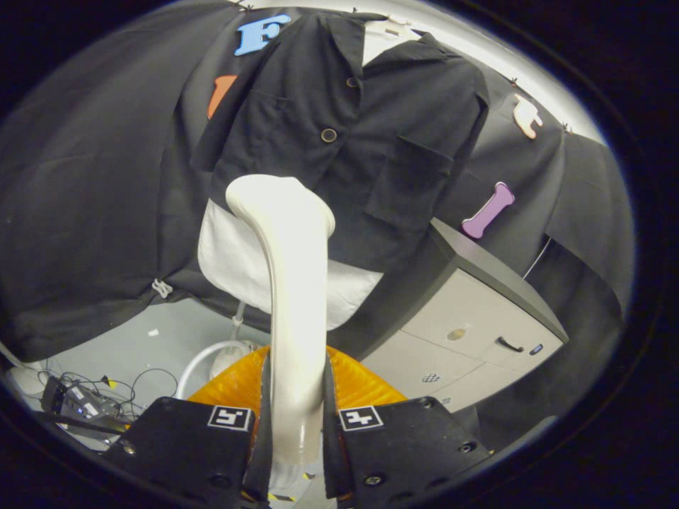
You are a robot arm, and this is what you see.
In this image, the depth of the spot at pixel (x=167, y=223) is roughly 35.5 inches.
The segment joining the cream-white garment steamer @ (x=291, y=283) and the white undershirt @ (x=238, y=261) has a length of 11.0 inches.
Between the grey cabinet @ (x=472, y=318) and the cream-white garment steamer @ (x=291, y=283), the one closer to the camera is the cream-white garment steamer.
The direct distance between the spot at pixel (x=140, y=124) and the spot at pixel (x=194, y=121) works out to 9.3 inches.
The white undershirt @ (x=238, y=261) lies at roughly 14.5 inches from the camera.
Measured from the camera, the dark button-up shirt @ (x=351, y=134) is 11.2 inches away.
